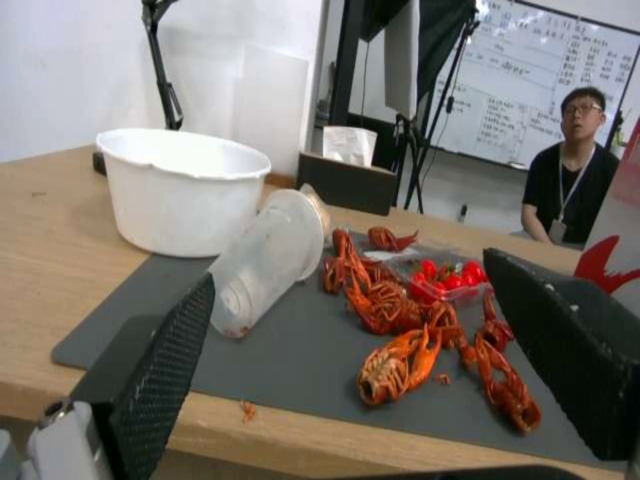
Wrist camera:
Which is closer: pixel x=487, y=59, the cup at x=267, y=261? cup at x=267, y=261
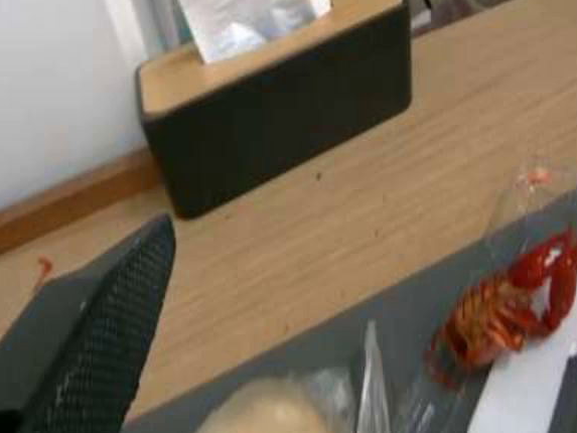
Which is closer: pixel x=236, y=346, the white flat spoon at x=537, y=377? white flat spoon at x=537, y=377
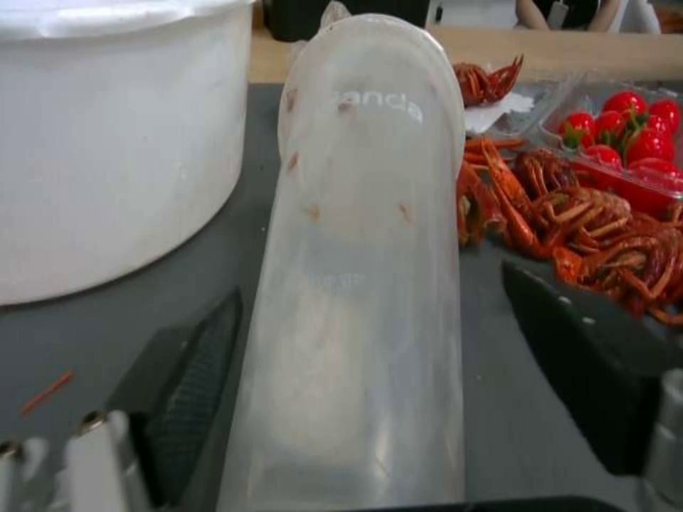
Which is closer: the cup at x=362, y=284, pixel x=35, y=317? cup at x=362, y=284
